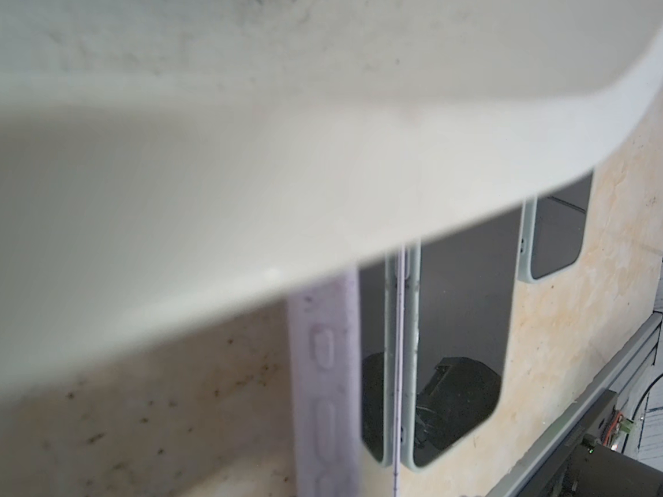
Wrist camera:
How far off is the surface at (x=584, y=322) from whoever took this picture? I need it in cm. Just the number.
28.1
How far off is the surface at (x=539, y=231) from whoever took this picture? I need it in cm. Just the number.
18.6
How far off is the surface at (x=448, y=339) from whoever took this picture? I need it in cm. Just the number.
14.8
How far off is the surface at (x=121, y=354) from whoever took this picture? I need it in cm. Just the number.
8.1
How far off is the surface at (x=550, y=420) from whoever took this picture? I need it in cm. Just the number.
26.7
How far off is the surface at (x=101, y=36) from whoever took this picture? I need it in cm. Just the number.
7.2
